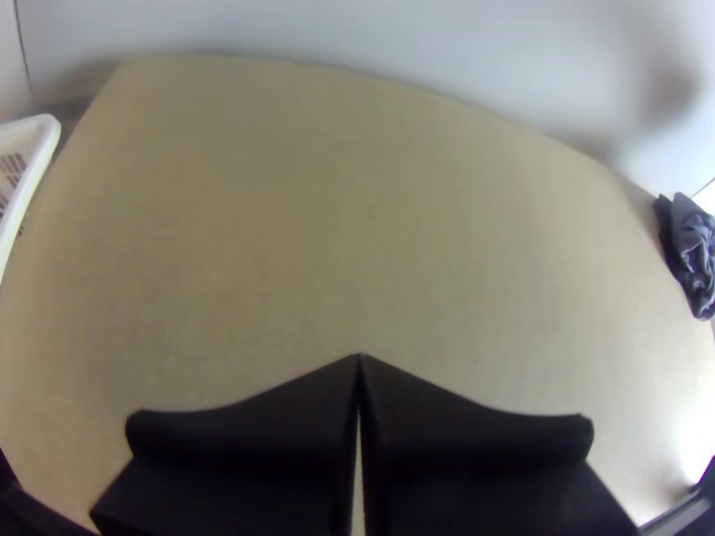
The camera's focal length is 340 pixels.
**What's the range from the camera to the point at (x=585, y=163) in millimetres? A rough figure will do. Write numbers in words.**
Five hundred six millimetres.

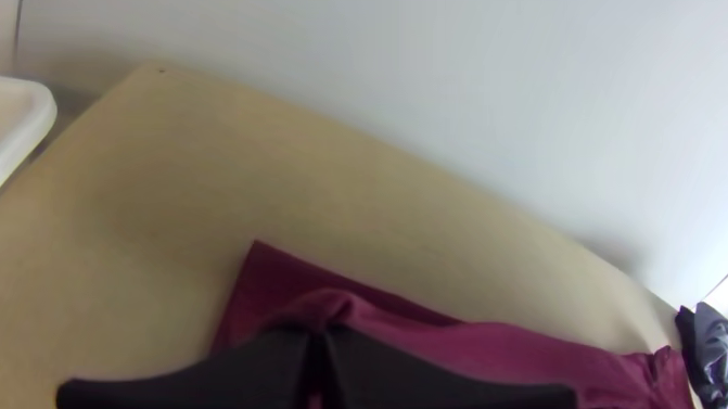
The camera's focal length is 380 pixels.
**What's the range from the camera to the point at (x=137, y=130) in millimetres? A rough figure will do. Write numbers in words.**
Two hundred fifty-four millimetres.

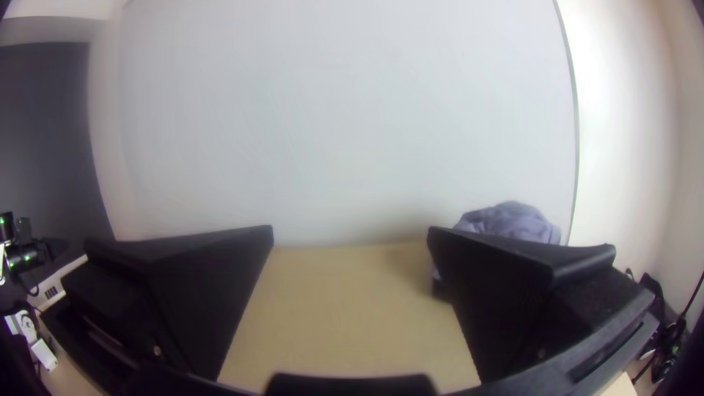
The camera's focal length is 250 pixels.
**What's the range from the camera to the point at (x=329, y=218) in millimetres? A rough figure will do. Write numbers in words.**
Seven hundred twenty-two millimetres.

